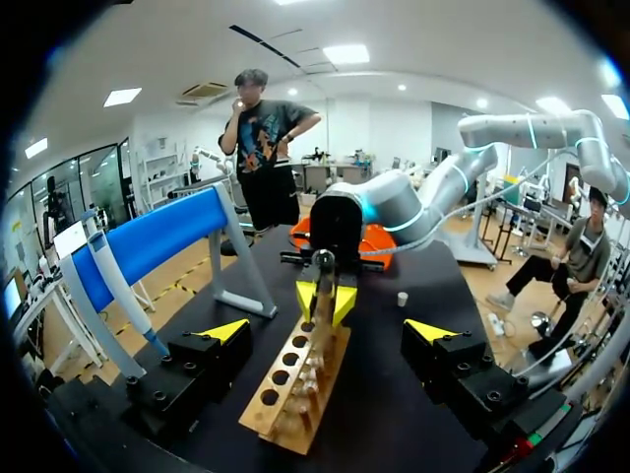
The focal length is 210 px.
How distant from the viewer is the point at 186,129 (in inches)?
140.76

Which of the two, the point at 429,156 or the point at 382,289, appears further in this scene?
the point at 429,156

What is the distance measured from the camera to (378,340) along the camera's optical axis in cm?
35.0

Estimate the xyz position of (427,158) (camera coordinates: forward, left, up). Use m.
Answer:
(4.480, -2.579, 2.226)

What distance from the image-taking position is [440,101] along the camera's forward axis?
3570 mm

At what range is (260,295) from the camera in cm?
38.9

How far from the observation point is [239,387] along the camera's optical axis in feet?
0.840

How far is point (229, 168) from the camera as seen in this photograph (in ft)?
8.333

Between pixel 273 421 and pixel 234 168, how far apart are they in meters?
3.080

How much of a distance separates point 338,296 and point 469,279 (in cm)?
206.7

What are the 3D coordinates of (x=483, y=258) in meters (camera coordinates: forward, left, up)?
(1.831, -1.756, -0.133)

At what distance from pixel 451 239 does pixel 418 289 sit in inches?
88.19

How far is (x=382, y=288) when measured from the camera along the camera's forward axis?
0.489 m

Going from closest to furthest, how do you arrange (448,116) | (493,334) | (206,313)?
1. (206,313)
2. (493,334)
3. (448,116)

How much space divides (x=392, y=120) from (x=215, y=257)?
5.305m

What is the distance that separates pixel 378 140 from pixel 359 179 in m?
1.666

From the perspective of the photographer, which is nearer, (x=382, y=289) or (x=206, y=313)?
(x=206, y=313)

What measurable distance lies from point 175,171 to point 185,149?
0.617 metres

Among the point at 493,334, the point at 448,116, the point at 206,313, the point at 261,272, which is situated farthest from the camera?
the point at 448,116

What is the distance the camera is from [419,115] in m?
4.035

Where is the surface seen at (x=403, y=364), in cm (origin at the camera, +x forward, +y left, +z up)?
(29.6, -13.2, -19.8)

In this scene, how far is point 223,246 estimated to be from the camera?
1.648 meters

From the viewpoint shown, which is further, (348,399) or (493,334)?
(493,334)
